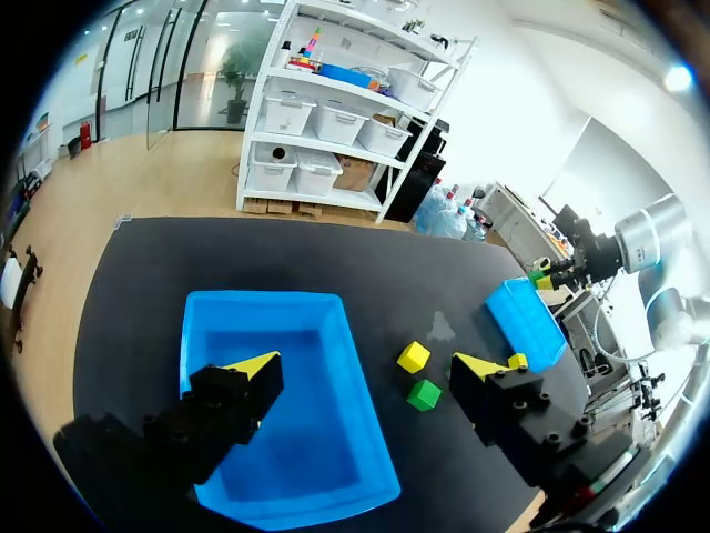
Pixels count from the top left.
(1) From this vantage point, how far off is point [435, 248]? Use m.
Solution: 0.6 m
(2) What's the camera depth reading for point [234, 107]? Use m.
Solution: 1.9 m
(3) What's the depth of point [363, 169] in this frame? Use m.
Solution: 1.6 m
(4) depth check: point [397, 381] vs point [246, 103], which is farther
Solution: point [246, 103]
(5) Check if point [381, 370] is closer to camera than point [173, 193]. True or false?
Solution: true
